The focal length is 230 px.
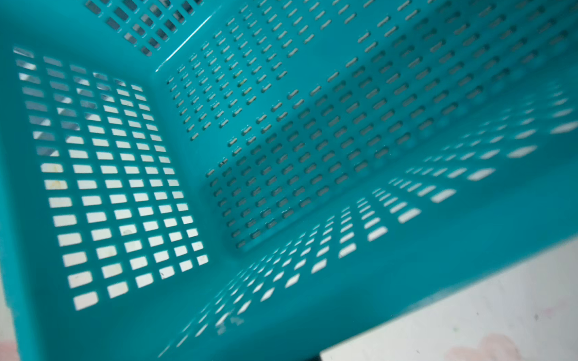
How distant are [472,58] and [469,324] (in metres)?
0.149

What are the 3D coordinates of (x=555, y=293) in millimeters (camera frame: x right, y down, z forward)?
(141, 56, 120)

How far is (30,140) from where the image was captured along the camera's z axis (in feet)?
0.399

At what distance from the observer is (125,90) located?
0.197 metres

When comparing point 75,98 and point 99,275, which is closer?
point 99,275

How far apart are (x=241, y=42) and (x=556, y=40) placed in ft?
0.674

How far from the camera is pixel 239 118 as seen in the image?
193 mm

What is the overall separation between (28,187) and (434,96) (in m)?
0.231

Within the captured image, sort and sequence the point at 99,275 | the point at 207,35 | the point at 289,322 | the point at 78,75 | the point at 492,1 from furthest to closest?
the point at 207,35
the point at 78,75
the point at 492,1
the point at 99,275
the point at 289,322

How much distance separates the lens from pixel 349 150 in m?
0.162

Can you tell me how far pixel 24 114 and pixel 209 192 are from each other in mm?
112

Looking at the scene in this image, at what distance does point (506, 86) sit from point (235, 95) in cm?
18.3

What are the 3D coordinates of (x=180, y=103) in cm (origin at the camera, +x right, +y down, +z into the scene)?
(-10.0, -6.6, 21.1)

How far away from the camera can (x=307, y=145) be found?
0.173 metres

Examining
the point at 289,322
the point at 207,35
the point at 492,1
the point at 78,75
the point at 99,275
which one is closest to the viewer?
the point at 289,322

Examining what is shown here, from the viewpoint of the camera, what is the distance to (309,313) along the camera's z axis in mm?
60

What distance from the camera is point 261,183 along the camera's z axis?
0.181m

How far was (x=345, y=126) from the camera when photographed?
165 millimetres

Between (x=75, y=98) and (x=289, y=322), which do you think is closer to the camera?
(x=289, y=322)

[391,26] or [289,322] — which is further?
[391,26]

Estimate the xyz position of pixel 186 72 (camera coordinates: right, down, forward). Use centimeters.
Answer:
(-9.6, -9.3, 21.6)

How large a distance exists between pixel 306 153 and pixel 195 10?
6.14 inches

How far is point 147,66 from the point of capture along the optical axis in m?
0.219
